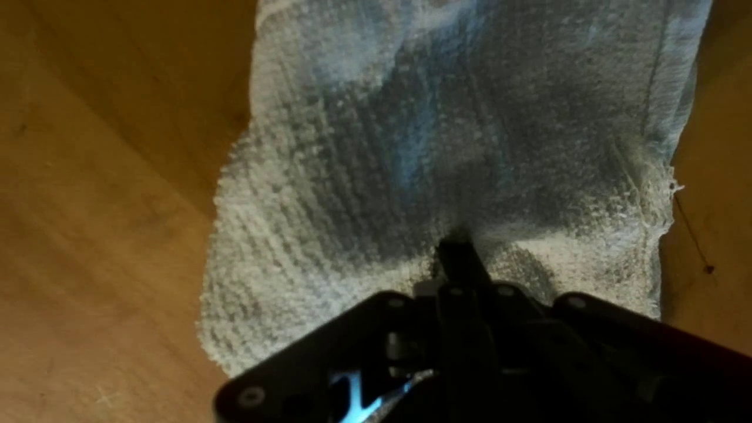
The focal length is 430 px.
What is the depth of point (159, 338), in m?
0.160
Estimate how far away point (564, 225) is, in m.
0.173
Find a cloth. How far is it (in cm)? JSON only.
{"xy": [439, 138], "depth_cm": 15.7}
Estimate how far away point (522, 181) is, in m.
0.168
